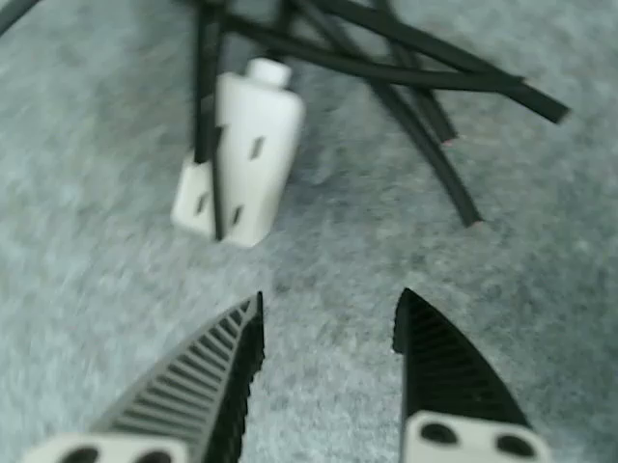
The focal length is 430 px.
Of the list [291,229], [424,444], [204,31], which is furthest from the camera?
[291,229]

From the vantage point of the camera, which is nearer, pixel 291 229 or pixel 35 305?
pixel 291 229

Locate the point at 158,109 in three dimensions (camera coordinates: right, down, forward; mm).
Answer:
(-52, -43, 154)

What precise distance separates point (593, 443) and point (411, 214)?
116 mm

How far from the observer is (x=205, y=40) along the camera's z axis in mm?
133

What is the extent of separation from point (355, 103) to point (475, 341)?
0.319 feet

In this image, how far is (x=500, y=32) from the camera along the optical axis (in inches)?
5.25

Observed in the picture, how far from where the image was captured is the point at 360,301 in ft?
0.54

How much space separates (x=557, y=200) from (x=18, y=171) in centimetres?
19.6

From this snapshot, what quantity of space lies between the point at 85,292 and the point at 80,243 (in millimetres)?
21

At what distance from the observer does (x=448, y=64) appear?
0.431ft

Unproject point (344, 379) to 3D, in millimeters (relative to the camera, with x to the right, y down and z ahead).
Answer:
(15, 59, 175)

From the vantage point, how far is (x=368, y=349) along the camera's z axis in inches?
6.68

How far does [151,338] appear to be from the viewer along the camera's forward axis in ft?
0.60

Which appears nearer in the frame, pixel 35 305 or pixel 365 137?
pixel 365 137

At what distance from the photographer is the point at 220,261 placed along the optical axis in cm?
16.8

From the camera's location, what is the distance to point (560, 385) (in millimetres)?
163

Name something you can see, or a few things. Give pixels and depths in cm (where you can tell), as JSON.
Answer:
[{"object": "white socket", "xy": [242, 159], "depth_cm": 13.5}, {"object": "black cord", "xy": [209, 116]}]
